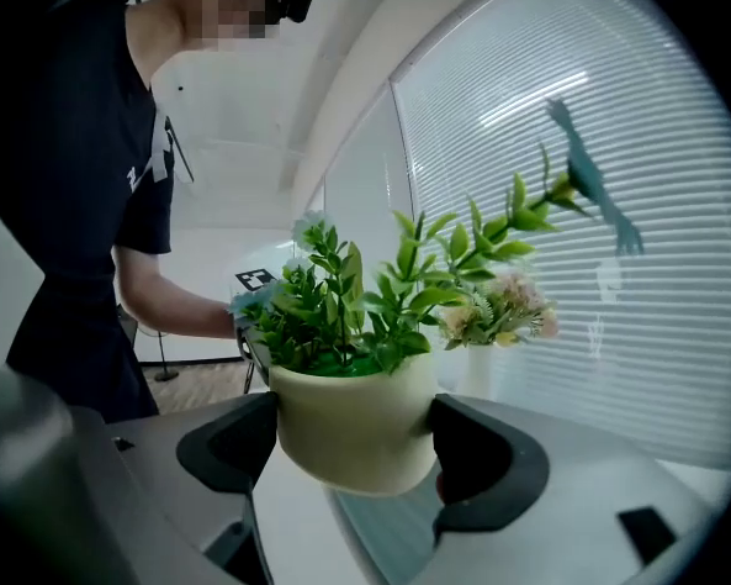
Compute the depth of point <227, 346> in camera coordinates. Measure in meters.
2.25

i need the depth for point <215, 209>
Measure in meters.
2.22

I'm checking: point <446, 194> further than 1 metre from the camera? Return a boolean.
false

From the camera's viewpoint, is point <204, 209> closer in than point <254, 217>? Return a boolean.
true

